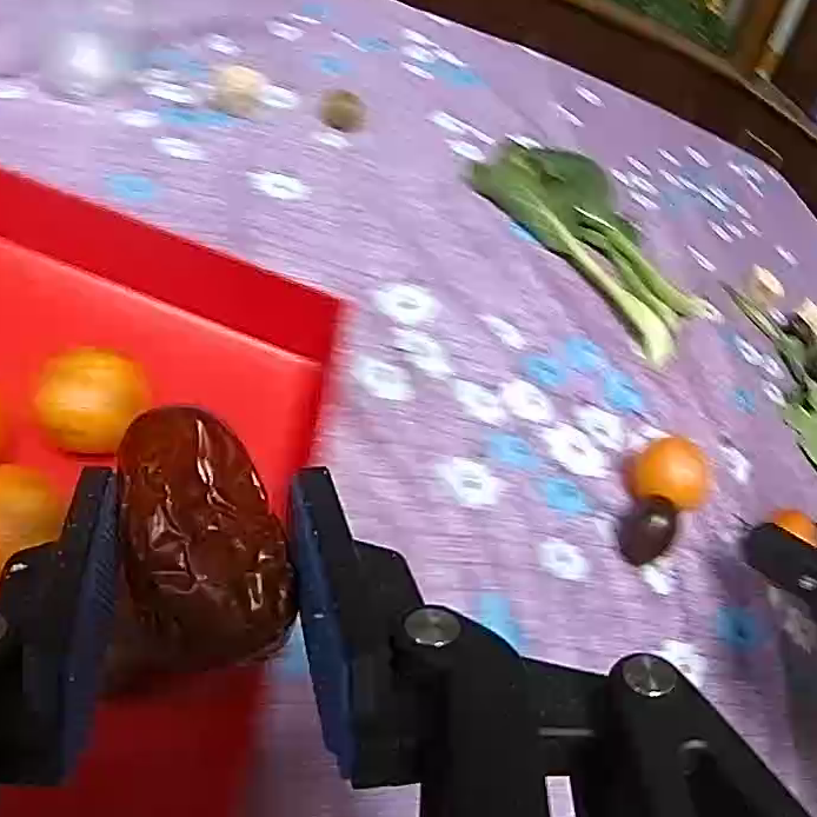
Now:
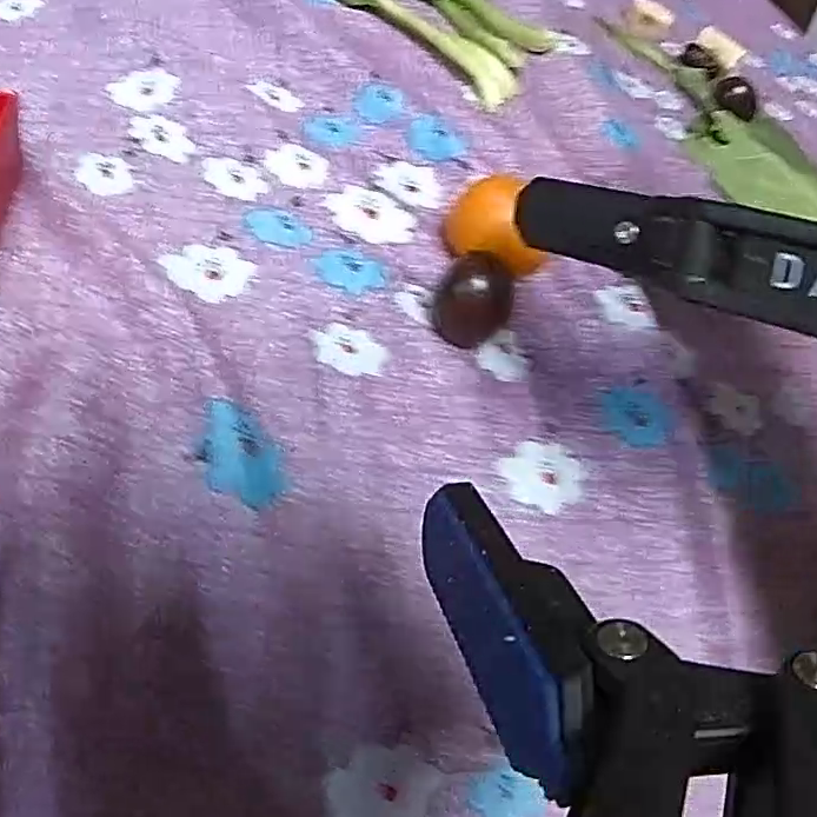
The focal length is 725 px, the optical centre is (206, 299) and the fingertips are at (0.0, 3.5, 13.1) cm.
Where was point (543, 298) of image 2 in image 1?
[688, 533]
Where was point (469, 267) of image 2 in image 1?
[652, 508]
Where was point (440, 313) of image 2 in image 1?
[625, 539]
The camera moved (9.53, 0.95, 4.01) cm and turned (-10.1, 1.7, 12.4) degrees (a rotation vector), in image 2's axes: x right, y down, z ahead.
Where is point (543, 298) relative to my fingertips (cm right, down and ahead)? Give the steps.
Match in image 1: (688, 533)
Lens distortion: too large to triangulate
Depth by eye ≈ 21.9 cm
Right of the camera ≈ 11.0 cm
Down from the camera ≈ 0.0 cm
Offset = (right, down, depth) - fingertips = (11.0, 0.0, 21.9) - (0.0, 3.5, 13.1) = (11.0, -3.5, 8.8) cm
Would the fingertips close on that exact spot? no
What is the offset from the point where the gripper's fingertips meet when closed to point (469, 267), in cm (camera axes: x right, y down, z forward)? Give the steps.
Match in image 1: (652, 508)
Lens distortion: too large to triangulate
Depth by eye ≈ 19.7 cm
Right of the camera ≈ 7.5 cm
Down from the camera ≈ -0.9 cm
Offset = (right, down, depth) - fingertips = (7.5, -0.9, 19.7) - (0.0, 3.5, 13.1) = (7.5, -4.4, 6.6) cm
Would the fingertips close on that exact spot? no
